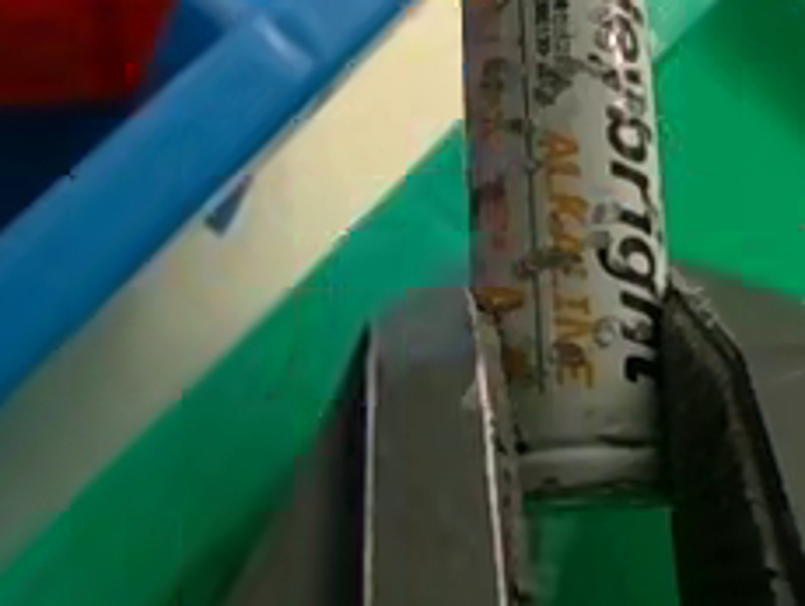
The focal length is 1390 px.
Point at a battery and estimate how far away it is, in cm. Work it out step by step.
Location: (558, 197)
Edges: (466, 180), (659, 173)
Size in the image = sqrt((659 - 466)^2 + (180 - 173)^2) = 193 px
Physical size ≈ 1.4 cm
Distance from the camera = focal length * physical size / size in the image = 1390 * 1.4 / 193 = 10.1 cm
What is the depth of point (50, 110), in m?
0.19
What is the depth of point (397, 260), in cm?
12.7
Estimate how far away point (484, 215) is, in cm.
9.8
